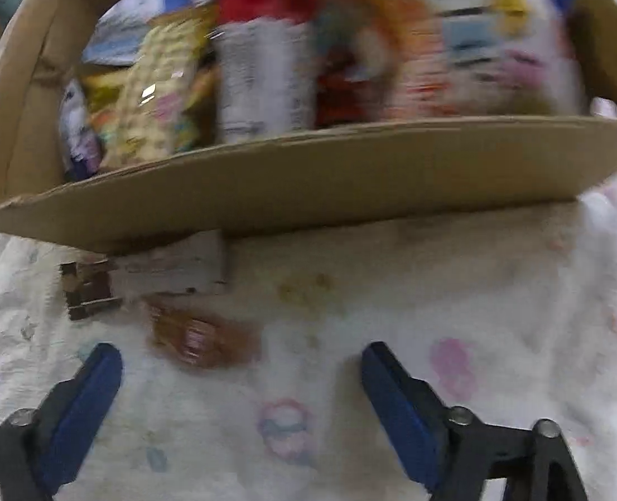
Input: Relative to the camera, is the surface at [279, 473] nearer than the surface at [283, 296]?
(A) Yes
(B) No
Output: (A) Yes
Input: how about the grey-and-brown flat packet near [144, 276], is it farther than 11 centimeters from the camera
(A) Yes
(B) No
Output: (A) Yes
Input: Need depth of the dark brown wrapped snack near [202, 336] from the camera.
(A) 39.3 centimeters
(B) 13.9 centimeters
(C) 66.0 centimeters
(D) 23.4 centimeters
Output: (B) 13.9 centimeters
